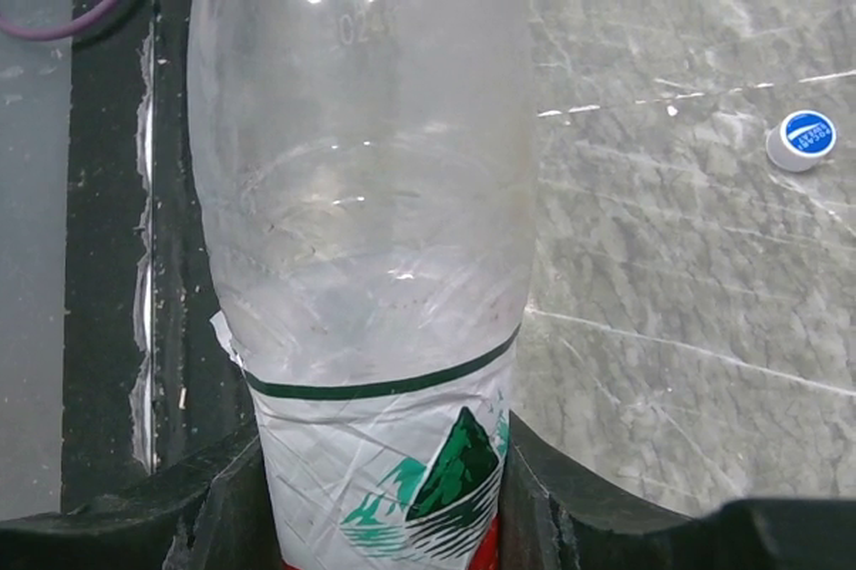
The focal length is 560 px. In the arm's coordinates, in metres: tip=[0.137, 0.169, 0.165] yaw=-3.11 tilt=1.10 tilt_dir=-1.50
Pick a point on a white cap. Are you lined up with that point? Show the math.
White cap: pixel (804, 138)
Where the gripper would land, going straight down: (391, 407)
Gap right in the image ≈ 0.209 m
Gap up in the image ≈ 0.157 m
Image right, in the arm's axes = (cos(yaw), sin(yaw)) = (cos(-3.11), sin(-3.11)) = (-1.000, -0.032)
Image up, in the arm's axes = (-sin(yaw), cos(yaw)) = (0.032, -1.000)
Move = gap right * image right + gap up * image up = 0.209 * (-1.000, -0.032) + 0.157 * (0.032, -1.000) = (-0.204, -0.164) m
Goal = tip + move = (0.137, 0.169) + (-0.204, -0.164) = (-0.067, 0.005) m
Length of the move = sqrt((-0.204)^2 + (-0.164)^2) = 0.262 m
Lined up (within 0.02 m)? 0.262 >= 0.02, so no
